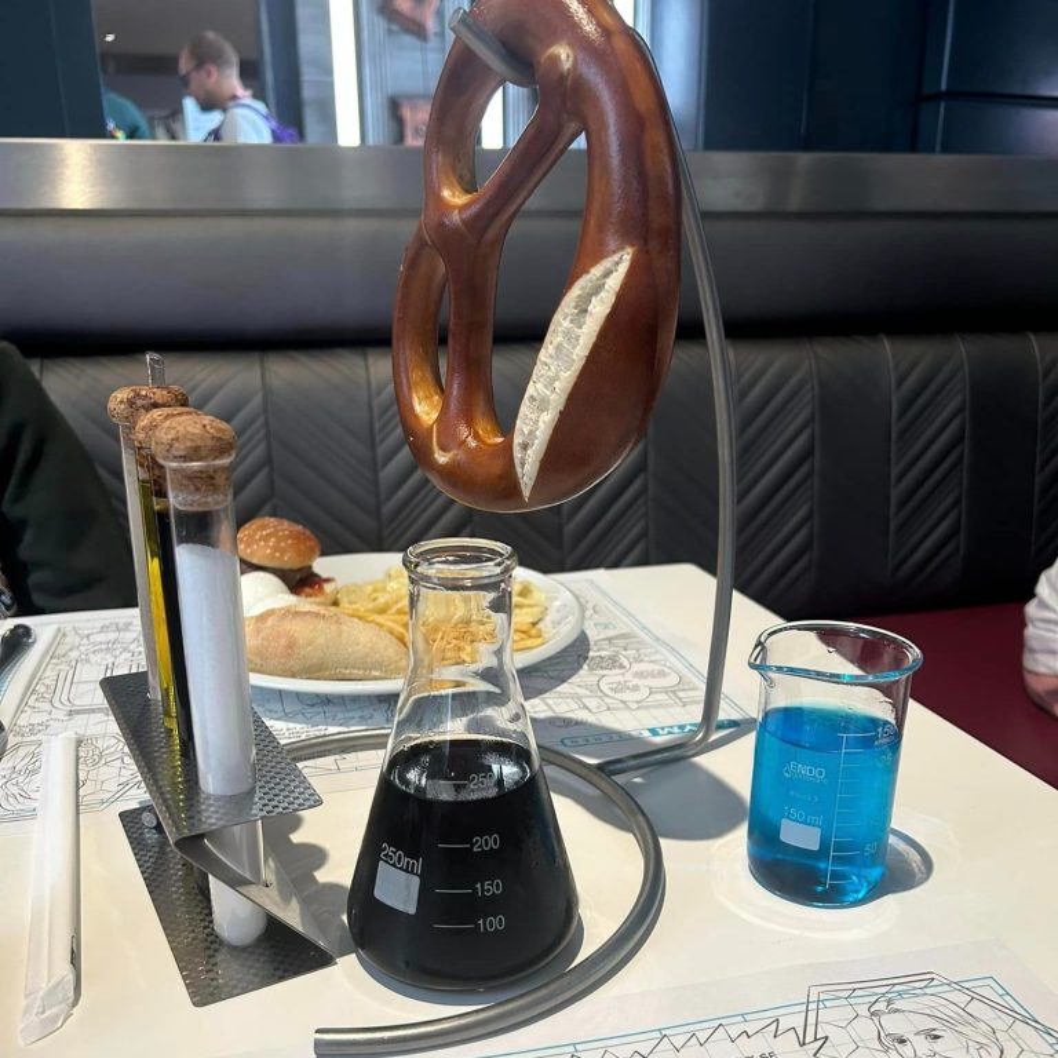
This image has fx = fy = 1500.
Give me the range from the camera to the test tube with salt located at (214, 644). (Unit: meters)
0.470 meters
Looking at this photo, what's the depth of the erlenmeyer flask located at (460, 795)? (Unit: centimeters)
47.9 centimeters
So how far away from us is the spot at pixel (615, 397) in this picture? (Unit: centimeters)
47.6 centimeters
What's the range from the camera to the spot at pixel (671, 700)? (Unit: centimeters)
70.0 centimeters
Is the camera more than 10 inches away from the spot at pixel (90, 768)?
Yes
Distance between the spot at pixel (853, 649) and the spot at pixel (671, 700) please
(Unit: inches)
5.4 inches
